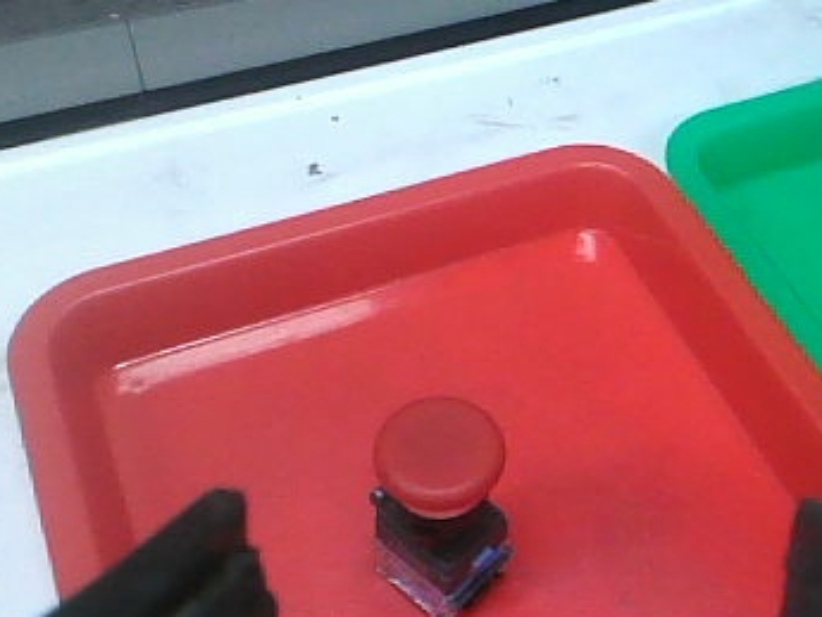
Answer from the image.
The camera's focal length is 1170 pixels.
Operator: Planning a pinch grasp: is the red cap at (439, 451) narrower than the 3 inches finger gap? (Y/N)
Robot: Y
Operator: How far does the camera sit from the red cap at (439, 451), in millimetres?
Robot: About 334 millimetres.
